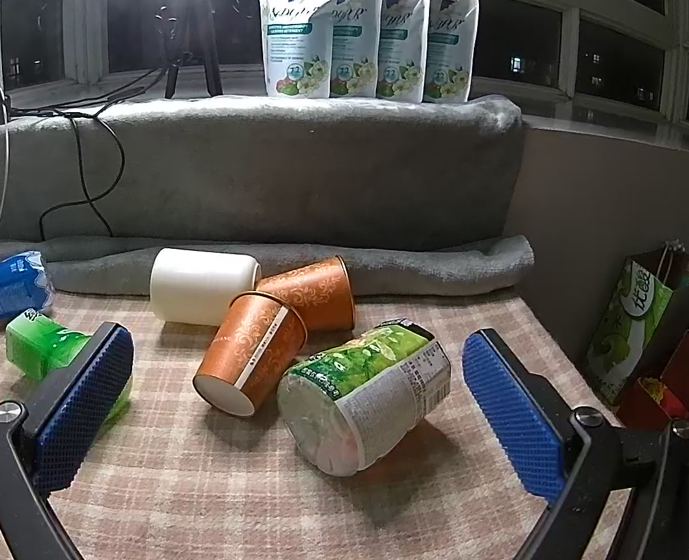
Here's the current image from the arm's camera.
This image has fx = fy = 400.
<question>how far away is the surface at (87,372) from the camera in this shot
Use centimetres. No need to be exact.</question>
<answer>It's 8 centimetres away.</answer>
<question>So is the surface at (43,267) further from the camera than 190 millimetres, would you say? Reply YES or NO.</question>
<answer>YES.</answer>
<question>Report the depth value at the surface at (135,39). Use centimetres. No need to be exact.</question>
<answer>Close to 91 centimetres.</answer>
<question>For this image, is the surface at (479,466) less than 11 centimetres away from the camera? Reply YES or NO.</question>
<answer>NO.</answer>
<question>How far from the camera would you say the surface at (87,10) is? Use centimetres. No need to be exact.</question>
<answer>It's 77 centimetres away.</answer>
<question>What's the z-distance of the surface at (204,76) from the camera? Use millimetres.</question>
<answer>I'd estimate 441 millimetres.</answer>
